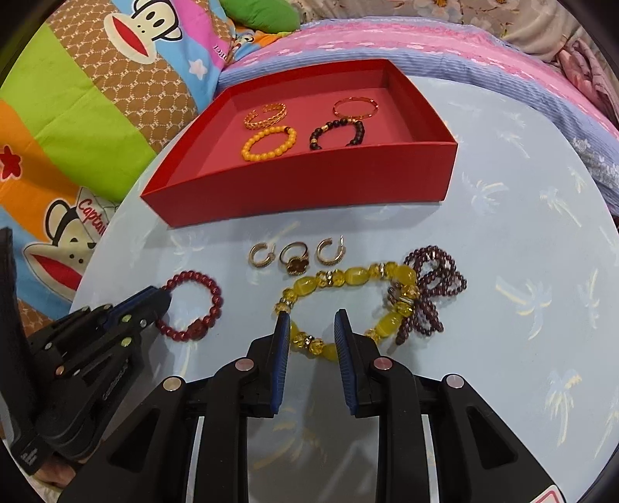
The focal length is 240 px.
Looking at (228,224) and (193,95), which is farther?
(193,95)

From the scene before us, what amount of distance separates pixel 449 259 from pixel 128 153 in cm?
45.2

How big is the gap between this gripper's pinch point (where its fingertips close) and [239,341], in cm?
4.8

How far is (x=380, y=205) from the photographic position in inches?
6.39

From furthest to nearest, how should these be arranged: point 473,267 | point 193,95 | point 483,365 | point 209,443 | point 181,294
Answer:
1. point 193,95
2. point 181,294
3. point 473,267
4. point 483,365
5. point 209,443

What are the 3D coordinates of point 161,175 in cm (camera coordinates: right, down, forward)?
(-14.2, -8.1, 18.6)

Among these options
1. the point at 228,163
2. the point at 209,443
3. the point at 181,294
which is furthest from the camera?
the point at 228,163

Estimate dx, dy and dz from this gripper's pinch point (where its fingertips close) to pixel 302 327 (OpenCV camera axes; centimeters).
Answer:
(-0.6, 0.2, 0.5)

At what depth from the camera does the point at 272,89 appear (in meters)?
0.28

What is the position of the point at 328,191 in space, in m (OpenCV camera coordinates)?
(0.012, -0.046, 0.154)

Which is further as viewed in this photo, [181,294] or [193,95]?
[193,95]

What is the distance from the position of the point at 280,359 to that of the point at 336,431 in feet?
0.19

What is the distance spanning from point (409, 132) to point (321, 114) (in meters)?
0.11

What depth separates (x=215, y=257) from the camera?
17.6cm

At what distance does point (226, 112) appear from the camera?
286 mm

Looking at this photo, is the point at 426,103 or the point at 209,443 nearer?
the point at 209,443

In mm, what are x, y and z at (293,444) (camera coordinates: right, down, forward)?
(-9, 99, 101)

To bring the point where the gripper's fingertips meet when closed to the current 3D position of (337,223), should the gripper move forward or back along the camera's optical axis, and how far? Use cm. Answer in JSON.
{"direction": "forward", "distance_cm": 3.4}

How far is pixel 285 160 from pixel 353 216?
0.06 metres

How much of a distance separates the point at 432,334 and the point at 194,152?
282 millimetres

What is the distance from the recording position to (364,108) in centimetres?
23.9

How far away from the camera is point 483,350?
101 millimetres

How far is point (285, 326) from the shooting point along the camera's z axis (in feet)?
0.35

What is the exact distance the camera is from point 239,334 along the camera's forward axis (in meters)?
0.14

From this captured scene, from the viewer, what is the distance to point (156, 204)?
0.17m

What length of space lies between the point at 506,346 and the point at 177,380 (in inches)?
6.35

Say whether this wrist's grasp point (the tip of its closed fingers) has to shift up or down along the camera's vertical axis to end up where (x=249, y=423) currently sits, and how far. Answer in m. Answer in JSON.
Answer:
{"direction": "down", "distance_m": 0.056}
